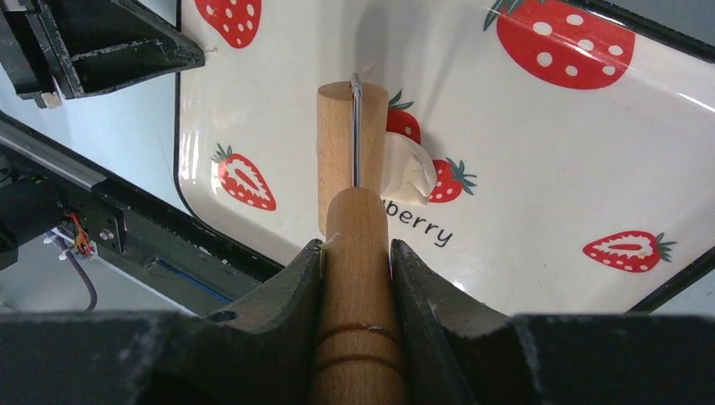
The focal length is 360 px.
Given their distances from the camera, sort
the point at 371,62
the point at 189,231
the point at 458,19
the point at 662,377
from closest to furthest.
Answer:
the point at 662,377, the point at 458,19, the point at 371,62, the point at 189,231

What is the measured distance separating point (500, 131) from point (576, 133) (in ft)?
0.13

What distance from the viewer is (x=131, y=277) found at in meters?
0.47

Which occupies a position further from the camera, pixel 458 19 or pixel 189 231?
pixel 189 231

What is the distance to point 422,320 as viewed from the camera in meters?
0.07

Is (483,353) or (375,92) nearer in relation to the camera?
(483,353)

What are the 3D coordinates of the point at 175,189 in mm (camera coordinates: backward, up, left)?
(-323, 13, 165)

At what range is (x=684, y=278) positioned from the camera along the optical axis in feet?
0.68

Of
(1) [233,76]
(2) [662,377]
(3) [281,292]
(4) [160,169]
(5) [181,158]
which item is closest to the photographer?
(2) [662,377]

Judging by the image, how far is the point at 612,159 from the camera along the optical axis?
0.20m

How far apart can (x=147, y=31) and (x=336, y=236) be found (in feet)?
0.63

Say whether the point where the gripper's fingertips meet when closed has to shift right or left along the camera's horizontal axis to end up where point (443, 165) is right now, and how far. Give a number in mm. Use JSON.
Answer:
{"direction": "right", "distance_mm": 55}

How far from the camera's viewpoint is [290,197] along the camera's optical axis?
11.82 inches

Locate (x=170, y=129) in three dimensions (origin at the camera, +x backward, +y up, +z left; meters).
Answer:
(-0.316, 0.065, 0.166)

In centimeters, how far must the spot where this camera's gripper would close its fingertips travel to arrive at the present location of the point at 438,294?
6.4

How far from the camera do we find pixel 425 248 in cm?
27.8

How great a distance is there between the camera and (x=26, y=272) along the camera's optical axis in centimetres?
57.4

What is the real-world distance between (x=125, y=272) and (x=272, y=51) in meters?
0.38

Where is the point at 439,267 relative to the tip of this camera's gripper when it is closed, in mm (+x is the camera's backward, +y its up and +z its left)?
(-133, -32, -62)

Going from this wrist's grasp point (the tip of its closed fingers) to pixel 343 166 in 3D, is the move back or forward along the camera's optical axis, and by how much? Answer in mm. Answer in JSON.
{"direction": "forward", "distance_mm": 56}

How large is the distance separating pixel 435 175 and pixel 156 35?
198mm

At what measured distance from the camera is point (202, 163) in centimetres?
31.4

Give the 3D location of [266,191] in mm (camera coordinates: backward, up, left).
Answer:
(-307, 11, 79)

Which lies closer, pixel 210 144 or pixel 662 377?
pixel 662 377

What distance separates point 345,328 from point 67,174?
442mm

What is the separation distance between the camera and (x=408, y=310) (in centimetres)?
8.7

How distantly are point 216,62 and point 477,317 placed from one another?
259 mm
